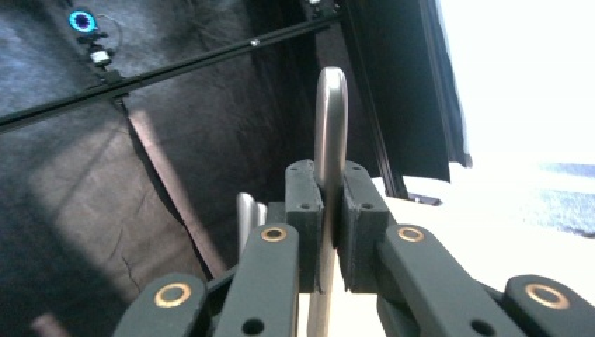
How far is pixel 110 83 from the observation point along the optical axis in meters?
1.005

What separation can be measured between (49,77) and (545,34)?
6.369ft

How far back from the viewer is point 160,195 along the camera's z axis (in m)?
1.195

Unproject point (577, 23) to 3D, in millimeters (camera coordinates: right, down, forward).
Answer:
(1145, -591, 1241)

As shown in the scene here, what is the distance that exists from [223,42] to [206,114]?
298 millimetres

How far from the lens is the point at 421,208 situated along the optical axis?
558 mm

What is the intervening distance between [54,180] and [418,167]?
4.907 feet

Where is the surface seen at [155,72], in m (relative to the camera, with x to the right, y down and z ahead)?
(-0.507, -0.342, 1.085)

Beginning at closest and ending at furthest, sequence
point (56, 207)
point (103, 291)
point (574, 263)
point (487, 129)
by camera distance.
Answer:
1. point (574, 263)
2. point (56, 207)
3. point (103, 291)
4. point (487, 129)

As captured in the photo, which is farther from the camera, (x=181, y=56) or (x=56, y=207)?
(x=181, y=56)

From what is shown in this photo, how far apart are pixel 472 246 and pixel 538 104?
4.768 ft

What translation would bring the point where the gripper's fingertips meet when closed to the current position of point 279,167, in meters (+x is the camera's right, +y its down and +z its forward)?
(-0.088, -0.008, 1.319)

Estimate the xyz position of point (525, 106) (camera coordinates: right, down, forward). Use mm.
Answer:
(1147, -311, 1518)

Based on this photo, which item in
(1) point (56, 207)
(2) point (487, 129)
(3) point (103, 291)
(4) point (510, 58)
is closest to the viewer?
(1) point (56, 207)

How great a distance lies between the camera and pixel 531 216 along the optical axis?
4.321 ft

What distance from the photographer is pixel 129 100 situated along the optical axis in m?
1.104

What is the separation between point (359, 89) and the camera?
4.981ft

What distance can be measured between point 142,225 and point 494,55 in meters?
1.820

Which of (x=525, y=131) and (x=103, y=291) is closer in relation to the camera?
(x=103, y=291)

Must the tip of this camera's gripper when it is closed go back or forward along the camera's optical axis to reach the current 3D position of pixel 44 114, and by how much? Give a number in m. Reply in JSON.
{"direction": "forward", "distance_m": 0.813}

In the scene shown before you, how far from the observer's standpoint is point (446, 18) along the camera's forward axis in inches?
64.89

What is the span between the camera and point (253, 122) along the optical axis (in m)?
1.327

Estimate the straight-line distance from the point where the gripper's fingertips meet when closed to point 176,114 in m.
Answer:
1.186

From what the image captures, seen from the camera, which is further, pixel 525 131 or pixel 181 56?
pixel 525 131

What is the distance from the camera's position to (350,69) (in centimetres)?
150.6

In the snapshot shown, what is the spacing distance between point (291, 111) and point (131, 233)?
2.743 ft

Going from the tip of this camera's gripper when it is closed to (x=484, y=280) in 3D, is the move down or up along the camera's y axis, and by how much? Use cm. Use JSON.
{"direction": "down", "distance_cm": 13.2}
